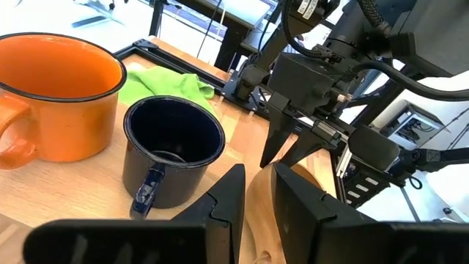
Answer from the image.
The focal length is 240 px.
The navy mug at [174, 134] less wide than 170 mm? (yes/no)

yes

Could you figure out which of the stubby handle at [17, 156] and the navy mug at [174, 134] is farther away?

The navy mug.

